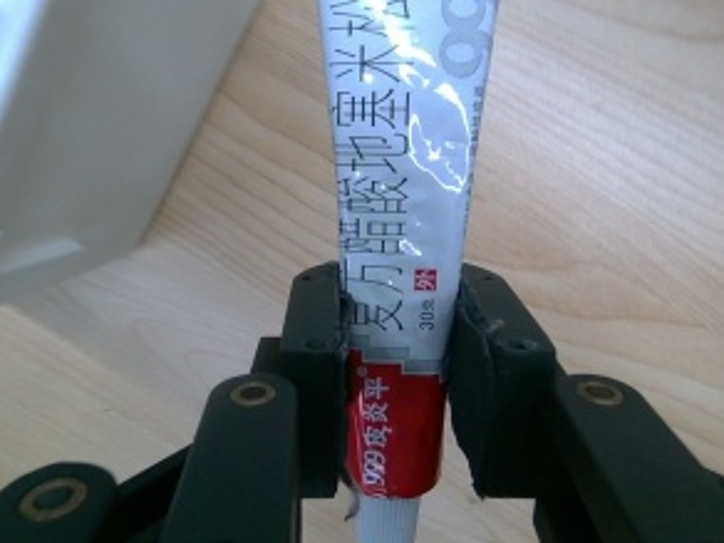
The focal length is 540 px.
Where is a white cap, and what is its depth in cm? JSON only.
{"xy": [380, 524], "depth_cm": 11.3}
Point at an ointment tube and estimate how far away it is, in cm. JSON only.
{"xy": [400, 169], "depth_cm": 8.4}
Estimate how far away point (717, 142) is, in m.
0.207
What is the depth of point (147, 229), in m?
0.240
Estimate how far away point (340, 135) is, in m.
0.083
